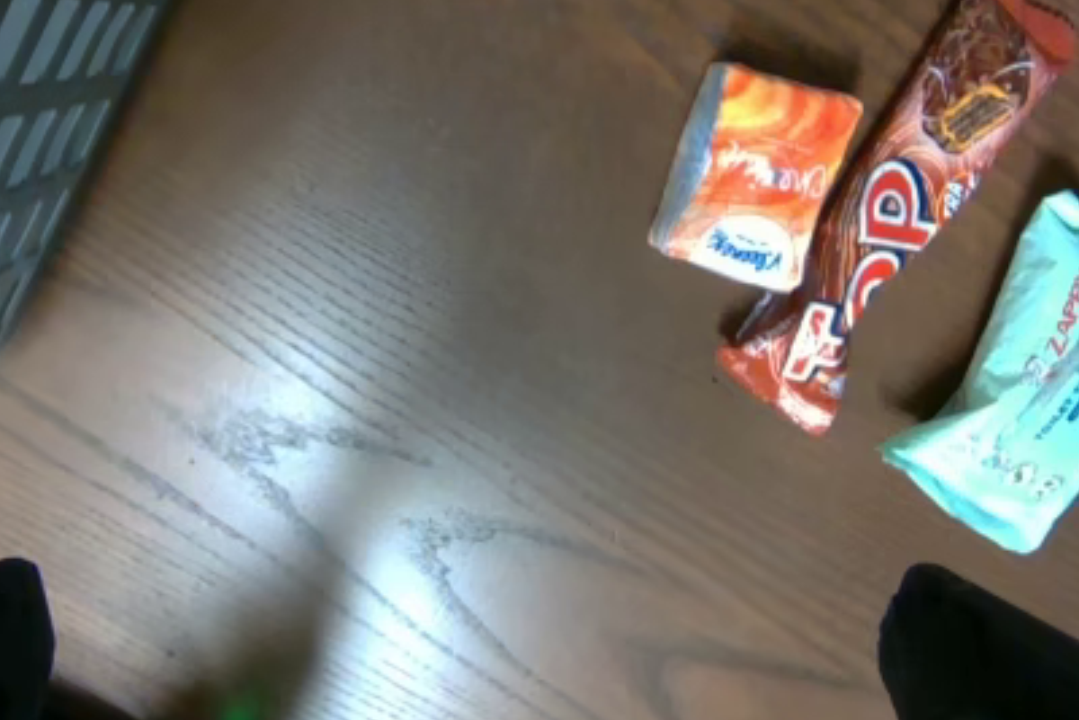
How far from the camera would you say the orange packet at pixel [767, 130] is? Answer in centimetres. Approx. 30.9 centimetres.
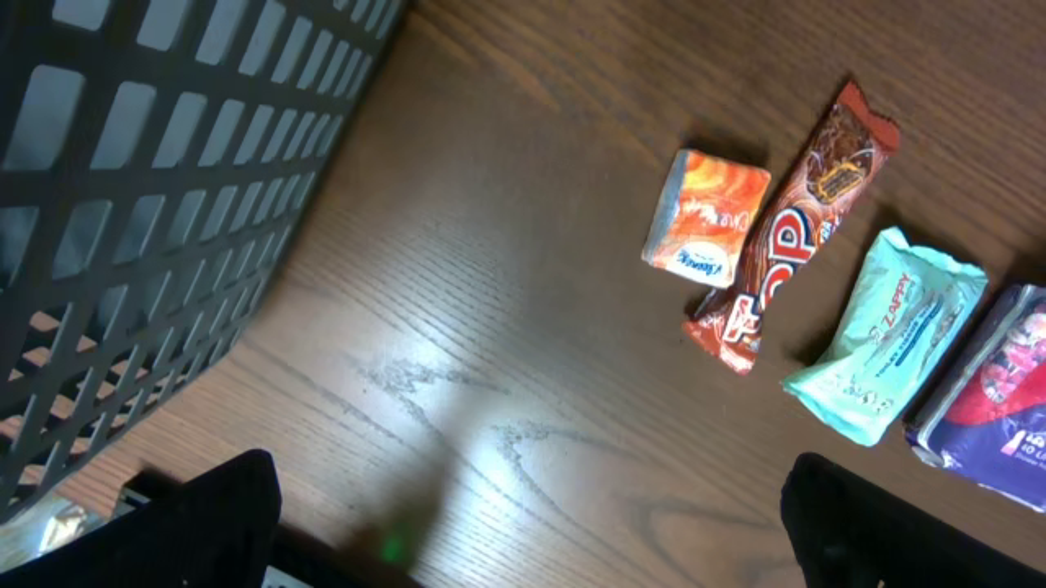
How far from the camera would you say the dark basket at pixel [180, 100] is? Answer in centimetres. Approx. 16.5 centimetres.
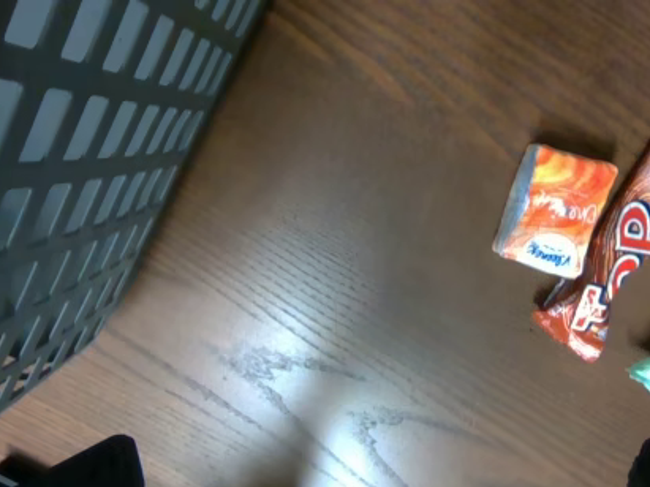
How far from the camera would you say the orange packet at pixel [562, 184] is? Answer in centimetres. Approx. 30.9 centimetres.
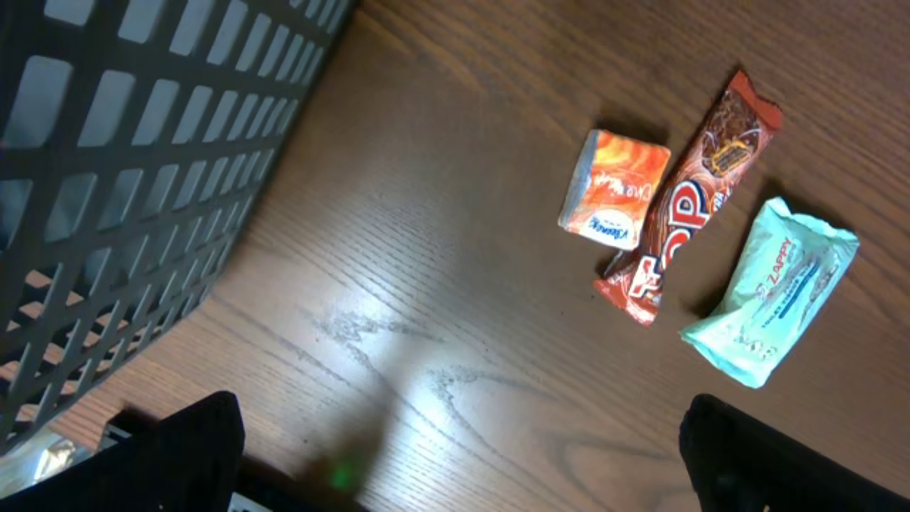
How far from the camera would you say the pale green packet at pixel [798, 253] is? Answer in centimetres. Approx. 30.8 centimetres.
